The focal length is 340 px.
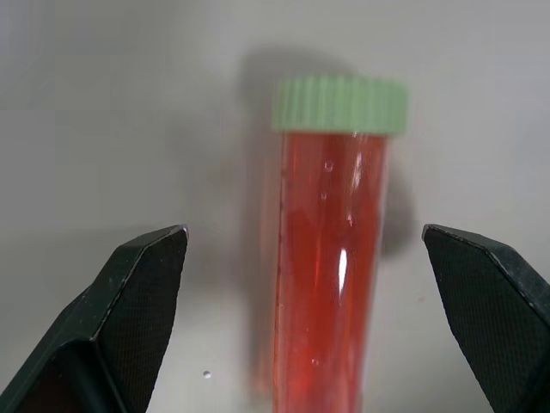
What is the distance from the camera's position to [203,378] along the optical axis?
0.124 meters

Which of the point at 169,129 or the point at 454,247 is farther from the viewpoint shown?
the point at 169,129

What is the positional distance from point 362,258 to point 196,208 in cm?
5.4

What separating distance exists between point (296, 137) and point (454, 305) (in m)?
0.058

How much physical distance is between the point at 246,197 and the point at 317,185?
0.109 feet

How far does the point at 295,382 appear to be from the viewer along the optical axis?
98mm

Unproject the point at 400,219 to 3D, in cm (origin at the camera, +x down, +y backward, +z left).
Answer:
(0.4, -10.9, -4.1)

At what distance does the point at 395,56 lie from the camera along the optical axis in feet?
0.331

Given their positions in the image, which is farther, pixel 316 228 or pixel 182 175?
pixel 182 175

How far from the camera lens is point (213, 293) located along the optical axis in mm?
118

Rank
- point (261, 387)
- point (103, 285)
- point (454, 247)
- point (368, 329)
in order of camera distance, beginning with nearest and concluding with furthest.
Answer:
point (103, 285)
point (454, 247)
point (368, 329)
point (261, 387)

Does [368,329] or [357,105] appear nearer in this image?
[357,105]

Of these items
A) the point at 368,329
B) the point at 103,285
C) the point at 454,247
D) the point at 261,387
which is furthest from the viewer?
the point at 261,387

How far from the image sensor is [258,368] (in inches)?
4.91

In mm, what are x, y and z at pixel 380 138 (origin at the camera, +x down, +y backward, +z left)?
(-18, -87, -27)

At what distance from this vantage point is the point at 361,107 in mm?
80

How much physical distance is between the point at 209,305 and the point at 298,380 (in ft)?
0.130

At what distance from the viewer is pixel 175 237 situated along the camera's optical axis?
0.299 feet

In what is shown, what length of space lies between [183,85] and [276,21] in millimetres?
34

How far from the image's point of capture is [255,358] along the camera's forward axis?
0.124 meters

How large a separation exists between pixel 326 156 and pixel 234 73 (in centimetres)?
4.2

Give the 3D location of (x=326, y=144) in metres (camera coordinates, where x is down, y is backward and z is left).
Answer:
(-0.015, -0.082, -0.012)

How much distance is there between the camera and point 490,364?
7.1cm
